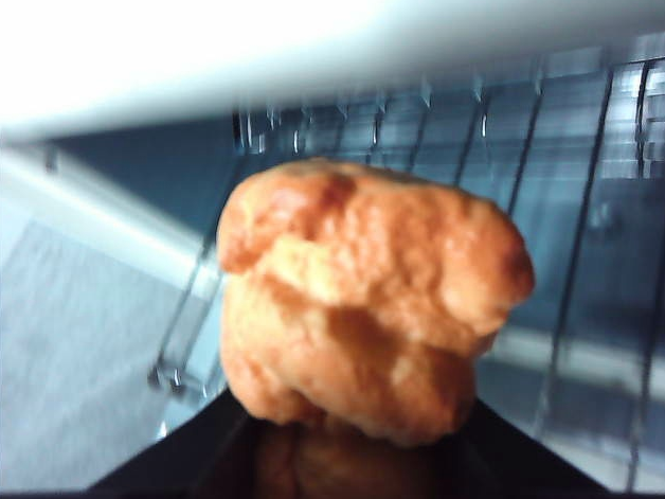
Quick one: depth of the rack near (x=588, y=184)?
1) 20 cm
2) 10 cm
3) 84 cm
4) 41 cm
1
Check whether the distance from the camera to the bread near (x=365, y=290) is below 4 cm.
1) Yes
2) No
2
From the viewpoint of this shot, is the surface at (x=120, y=27) under 20 cm away?
1) Yes
2) No
1
